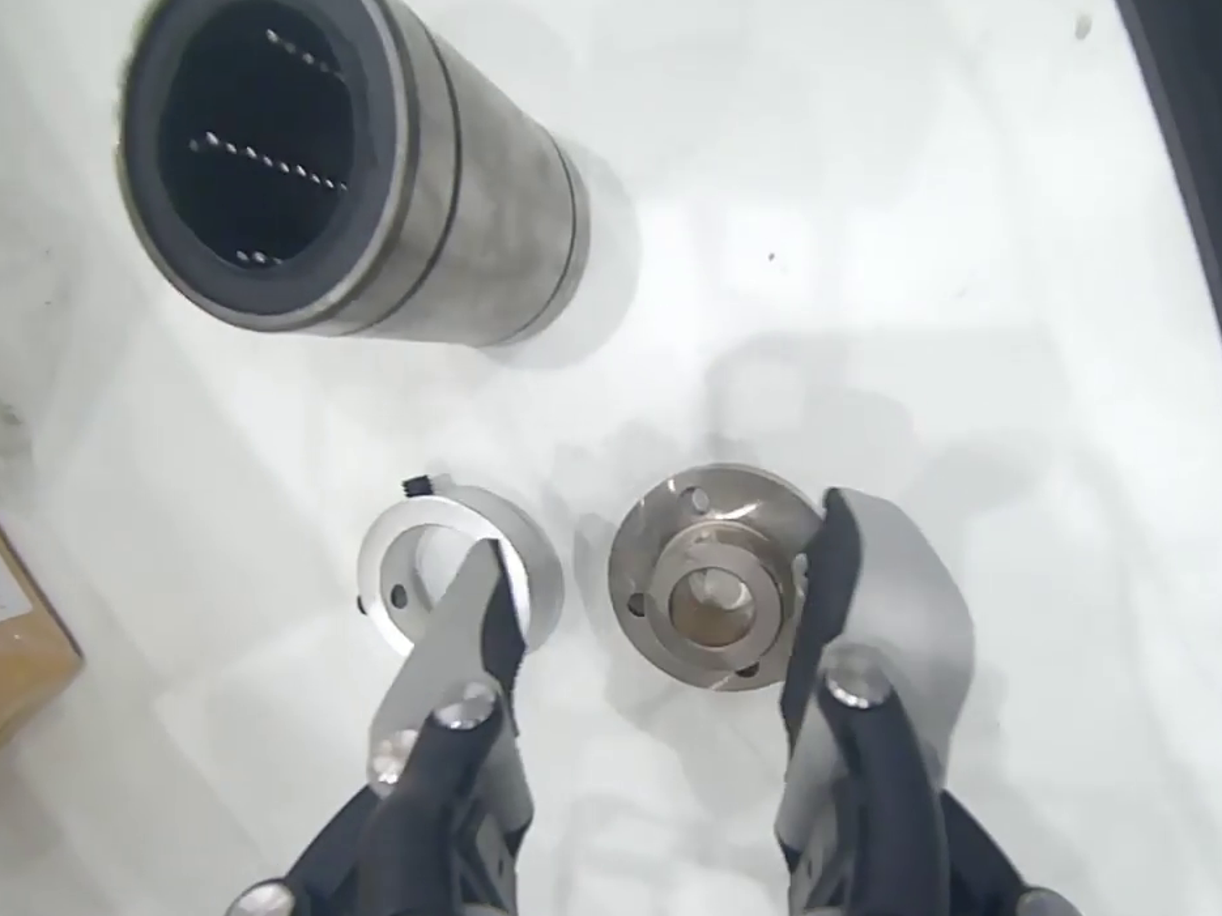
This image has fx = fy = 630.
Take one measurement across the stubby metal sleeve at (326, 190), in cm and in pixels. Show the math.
Actual size: about 5.3 cm
Edges: (213, 317), (454, 47)
Size in the image = sqrt((454 - 213)^2 + (317 - 47)^2) = 362 px
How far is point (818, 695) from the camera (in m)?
0.09
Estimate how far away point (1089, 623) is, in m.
0.14
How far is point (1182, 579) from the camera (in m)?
0.13
